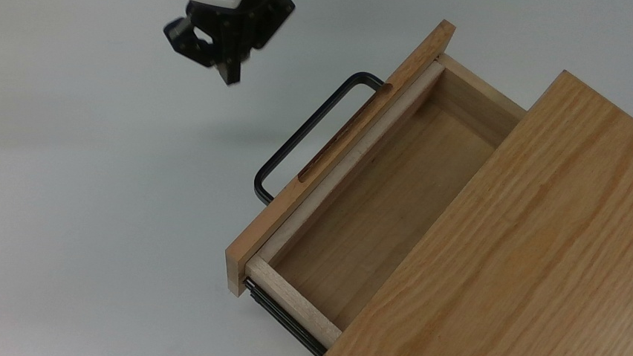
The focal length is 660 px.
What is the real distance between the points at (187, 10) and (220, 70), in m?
0.089
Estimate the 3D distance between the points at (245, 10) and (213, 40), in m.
0.092
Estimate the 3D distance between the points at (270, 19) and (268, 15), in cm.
0.6
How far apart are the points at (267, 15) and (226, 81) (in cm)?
8.4
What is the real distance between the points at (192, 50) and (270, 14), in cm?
8.5
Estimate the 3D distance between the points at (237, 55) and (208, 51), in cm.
3.4
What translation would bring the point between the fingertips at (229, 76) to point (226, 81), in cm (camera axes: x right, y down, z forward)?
-0.3, 0.6, -0.9
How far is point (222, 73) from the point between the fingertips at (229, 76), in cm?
2.2
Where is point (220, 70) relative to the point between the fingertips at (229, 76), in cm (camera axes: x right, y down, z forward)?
-0.9, -0.3, -2.5
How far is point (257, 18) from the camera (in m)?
0.604
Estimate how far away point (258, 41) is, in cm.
64.3
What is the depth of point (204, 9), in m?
0.576
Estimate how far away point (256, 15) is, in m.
0.599
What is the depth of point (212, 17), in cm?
58.8
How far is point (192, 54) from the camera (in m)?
0.613
